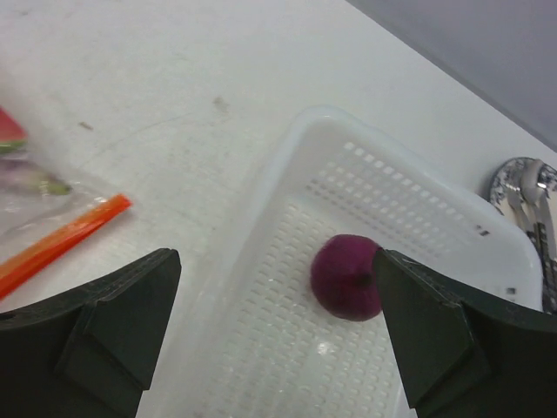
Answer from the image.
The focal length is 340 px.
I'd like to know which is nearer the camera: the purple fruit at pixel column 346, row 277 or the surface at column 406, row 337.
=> The surface at column 406, row 337 is nearer.
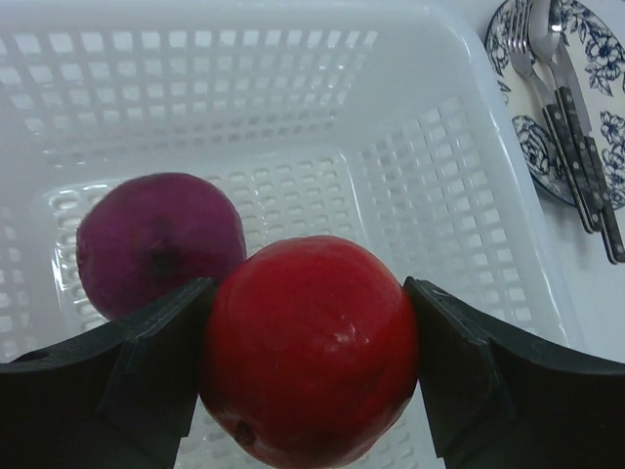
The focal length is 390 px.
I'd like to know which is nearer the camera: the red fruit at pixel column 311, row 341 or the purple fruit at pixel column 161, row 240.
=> The red fruit is nearer.
